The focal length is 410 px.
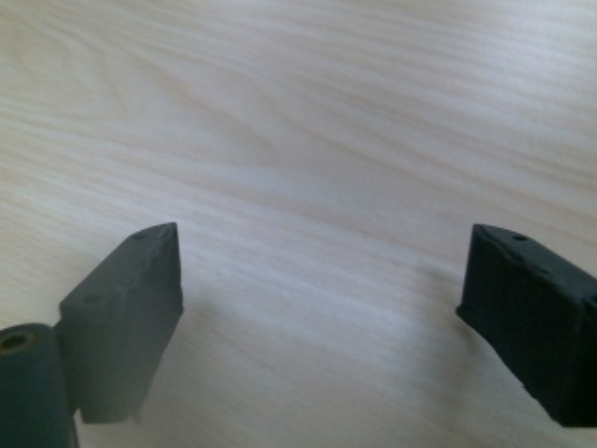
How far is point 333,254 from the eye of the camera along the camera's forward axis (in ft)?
0.395

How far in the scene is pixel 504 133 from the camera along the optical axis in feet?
0.456

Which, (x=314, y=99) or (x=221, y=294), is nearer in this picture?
(x=221, y=294)

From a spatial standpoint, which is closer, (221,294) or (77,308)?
(77,308)

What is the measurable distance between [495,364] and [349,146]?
7.7cm

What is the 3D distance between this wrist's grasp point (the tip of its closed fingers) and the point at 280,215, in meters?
0.019

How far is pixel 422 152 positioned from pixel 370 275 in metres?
0.047

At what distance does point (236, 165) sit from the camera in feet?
0.433

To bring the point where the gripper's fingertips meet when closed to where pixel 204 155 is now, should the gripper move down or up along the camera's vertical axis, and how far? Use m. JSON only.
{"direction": "up", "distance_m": 0.029}

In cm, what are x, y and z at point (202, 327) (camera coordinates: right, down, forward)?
(-2.7, 2.9, 11.1)

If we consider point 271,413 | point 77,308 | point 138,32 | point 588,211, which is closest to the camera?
point 77,308

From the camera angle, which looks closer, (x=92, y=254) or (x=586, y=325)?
(x=586, y=325)

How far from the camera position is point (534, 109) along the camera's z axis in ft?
0.470

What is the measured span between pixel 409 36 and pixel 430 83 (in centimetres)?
2.4

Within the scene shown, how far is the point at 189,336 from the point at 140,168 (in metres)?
0.058

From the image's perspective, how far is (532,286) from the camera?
0.074 meters

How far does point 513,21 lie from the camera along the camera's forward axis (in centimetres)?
16.0

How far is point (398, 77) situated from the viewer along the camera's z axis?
148 millimetres

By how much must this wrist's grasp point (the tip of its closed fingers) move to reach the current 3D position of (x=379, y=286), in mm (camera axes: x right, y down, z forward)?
(18, 11, 4)

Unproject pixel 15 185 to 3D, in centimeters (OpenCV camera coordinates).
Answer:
(-9.2, -1.2, 12.8)

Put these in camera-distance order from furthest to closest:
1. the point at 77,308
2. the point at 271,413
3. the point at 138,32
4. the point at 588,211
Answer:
the point at 138,32 → the point at 588,211 → the point at 271,413 → the point at 77,308

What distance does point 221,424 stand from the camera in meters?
0.102

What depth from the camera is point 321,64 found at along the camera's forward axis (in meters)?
0.151

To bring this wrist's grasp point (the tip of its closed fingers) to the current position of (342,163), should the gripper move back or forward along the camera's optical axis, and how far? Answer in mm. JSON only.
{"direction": "forward", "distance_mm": 20}

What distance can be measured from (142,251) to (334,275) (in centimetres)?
5.8

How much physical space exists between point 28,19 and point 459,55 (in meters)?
0.171

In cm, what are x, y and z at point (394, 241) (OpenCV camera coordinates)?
(2.9, 0.5, 12.2)
